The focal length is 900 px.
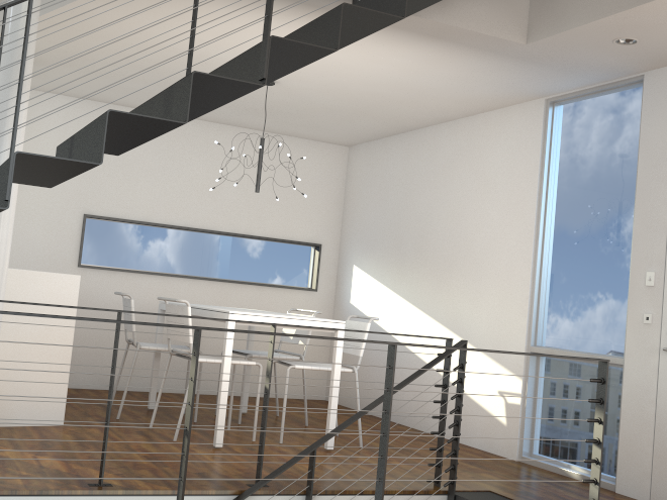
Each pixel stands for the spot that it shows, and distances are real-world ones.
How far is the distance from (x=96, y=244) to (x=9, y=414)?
7.67 feet

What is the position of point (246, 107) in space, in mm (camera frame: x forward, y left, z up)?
(6576, 645, 1052)

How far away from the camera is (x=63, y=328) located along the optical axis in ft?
16.3

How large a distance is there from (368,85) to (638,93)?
1605mm

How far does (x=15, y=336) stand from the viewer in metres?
4.79

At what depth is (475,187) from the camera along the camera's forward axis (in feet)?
19.8

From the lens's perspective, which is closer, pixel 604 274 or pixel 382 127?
pixel 604 274

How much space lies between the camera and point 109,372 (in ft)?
22.5

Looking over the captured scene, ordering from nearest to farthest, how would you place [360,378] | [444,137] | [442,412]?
[442,412]
[444,137]
[360,378]

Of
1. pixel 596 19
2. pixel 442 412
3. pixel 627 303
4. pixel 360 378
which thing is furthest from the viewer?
pixel 360 378

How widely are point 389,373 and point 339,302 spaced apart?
463 centimetres

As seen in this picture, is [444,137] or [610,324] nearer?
[610,324]

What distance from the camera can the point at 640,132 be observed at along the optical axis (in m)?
4.78

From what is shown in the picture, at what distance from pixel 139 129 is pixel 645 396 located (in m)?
2.95

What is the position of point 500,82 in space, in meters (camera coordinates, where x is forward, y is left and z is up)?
(5.24, -0.98, 0.98)

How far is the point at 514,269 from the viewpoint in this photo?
5.57m

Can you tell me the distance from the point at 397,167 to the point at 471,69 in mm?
2045

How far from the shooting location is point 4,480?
3.53m

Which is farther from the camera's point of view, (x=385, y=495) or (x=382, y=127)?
(x=382, y=127)

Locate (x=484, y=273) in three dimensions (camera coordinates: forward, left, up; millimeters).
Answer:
(5847, -980, -150)

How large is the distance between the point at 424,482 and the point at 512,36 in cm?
223

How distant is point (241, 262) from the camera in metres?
7.45

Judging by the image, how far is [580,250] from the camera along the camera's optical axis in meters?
5.17
